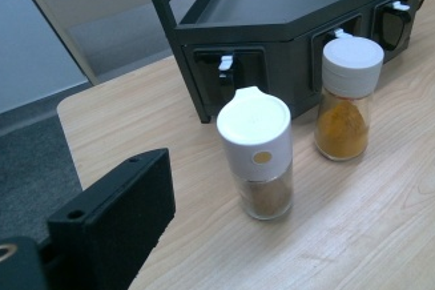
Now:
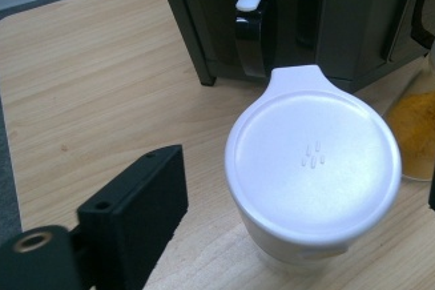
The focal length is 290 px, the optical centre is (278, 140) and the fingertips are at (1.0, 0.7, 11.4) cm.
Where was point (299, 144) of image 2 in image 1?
[248, 116]
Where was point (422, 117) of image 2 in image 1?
[336, 118]
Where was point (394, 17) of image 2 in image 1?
[309, 66]
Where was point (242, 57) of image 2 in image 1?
[225, 97]
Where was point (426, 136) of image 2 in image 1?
[340, 129]
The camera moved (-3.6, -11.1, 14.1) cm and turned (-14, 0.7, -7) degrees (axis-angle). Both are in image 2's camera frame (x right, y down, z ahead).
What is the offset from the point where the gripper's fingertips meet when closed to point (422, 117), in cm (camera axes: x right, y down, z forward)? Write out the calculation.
Match in image 1: (336, 118)
Lens distortion: small
Without the rotation = (336, 118) rotated by (14, -0.7, 7) degrees = (342, 52)
Disparity in x = 342 - 422 = -80 px
Pixels from centre = 342 - 278 = 64 px
Depth = (focal length · move right - pixels from centre · move ahead) / disparity = (290 · (-3.6) - 64 · 14.1) / (-80) = (-1044 - 902.4) / (-80) = -1946.4 / (-80) = 24.3 cm
Right of the camera = (x - centre x) · depth / focal length = (422 - 278) · 24.3 / 290 = 12.1 cm
Down from the camera = (y - centre y) · depth / focal length = (117 - 140) · 24.3 / 290 = -1.9 cm
Offset = (right, down, depth) - fingertips = (12.1, -1.9, 24.3) - (1.0, 0.7, 11.4) = (11.1, -2.6, 12.9) cm
Between the fingers? no
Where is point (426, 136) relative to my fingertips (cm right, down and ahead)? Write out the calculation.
Match in image 1: (340, 129)
Lens distortion: small
Without the rotation = (340, 129) rotated by (14, -0.7, 7) degrees = (344, 64)
Disparity in x = 344 - 426 = -82 px
Pixels from centre = 344 - 278 = 66 px
Depth = (focal length · move right - pixels from centre · move ahead) / disparity = (290 · (-3.6) - 66 · 14.1) / (-82) = (-1044 - 930.6) / (-82) = -1974.6 / (-82) = 24.1 cm
Right of the camera = (x - centre x) · depth / focal length = (426 - 278) · 24.1 / 290 = 12.3 cm
Down from the camera = (y - centre y) · depth / focal length = (136 - 140) · 24.1 / 290 = -0.3 cm
Offset = (right, down, depth) - fingertips = (12.3, -0.3, 24.1) - (1.0, 0.7, 11.4) = (11.3, -1.0, 12.7) cm
Between the fingers? no
